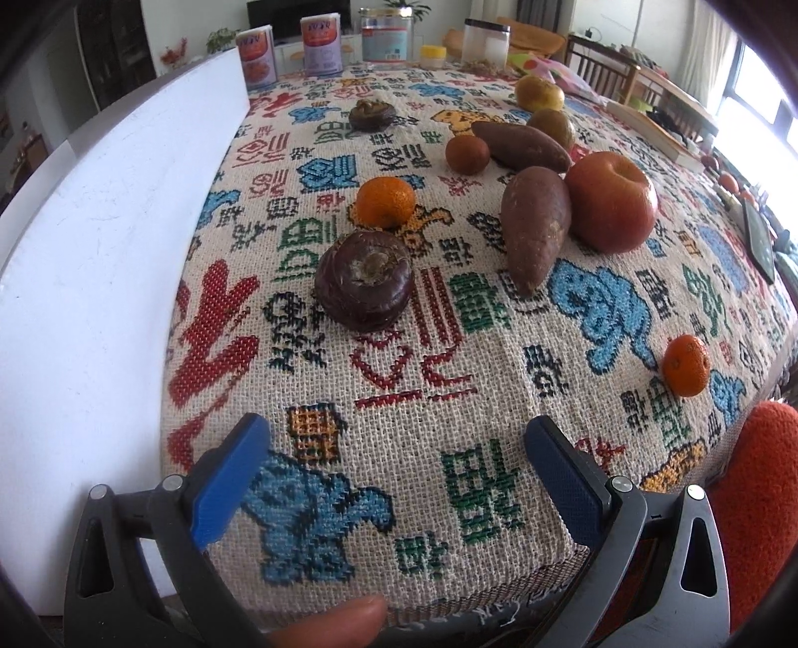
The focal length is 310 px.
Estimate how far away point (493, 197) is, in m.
0.18
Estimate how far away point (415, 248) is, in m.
0.16
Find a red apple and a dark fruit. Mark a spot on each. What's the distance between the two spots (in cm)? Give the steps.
Red apple: at (613, 199), depth ≈ 13.0 cm
Dark fruit: at (364, 275), depth ≈ 12.2 cm
Difference in the image plane ≈ 14.6 cm
Depth difference = 13.0 − 12.2 = 0.8 cm
Total distance = √(difference in the image plane² + depth difference²) = √(14.6² + 0.8²) = 14.6 cm
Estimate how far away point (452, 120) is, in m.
0.25
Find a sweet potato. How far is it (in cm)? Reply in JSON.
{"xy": [536, 201], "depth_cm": 13.2}
